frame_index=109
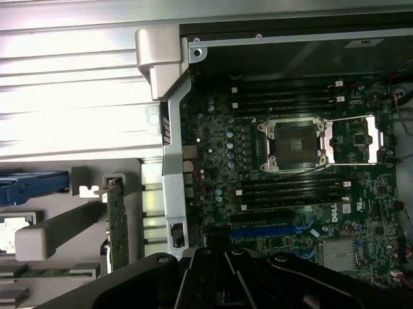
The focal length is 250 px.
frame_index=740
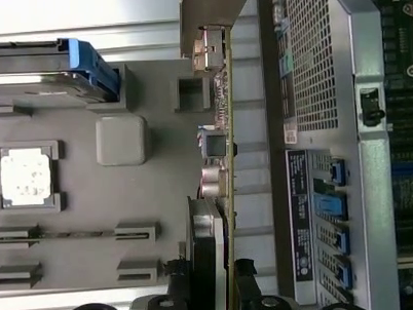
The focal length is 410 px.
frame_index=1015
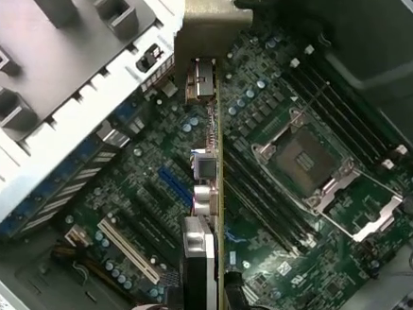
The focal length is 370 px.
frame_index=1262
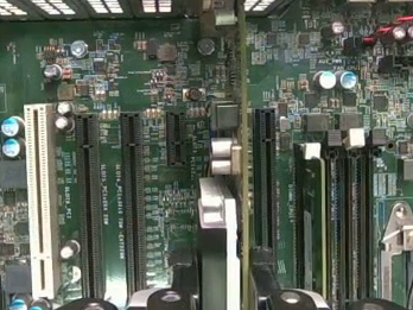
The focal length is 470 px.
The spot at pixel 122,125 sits 21.1 cm from the camera.
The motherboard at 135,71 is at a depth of 21.3 cm.
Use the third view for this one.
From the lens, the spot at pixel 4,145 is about 39.3 cm away.
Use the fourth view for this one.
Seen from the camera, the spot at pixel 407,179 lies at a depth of 23.1 cm.
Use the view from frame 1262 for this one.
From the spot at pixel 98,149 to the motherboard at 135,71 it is 3.9 cm.
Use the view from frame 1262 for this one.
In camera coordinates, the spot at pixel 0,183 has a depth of 20.9 cm.
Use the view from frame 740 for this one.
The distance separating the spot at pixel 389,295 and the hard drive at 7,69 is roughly 24.1 cm.
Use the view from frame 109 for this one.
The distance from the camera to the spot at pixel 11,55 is 36.5 cm.
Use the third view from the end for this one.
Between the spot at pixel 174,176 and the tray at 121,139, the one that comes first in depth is the tray at 121,139.
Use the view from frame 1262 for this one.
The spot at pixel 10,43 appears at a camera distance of 20.6 cm.
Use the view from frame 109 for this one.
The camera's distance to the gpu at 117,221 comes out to 31.0 cm.
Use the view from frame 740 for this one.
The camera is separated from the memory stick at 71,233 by 36.5 cm.
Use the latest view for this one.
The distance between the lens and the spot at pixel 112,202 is 21.9 cm.
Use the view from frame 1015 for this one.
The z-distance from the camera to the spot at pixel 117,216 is 38.0 cm.
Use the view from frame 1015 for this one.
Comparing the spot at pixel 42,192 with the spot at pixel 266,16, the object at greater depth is the spot at pixel 266,16.
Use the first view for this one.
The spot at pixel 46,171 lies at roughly 35.4 cm from the camera.
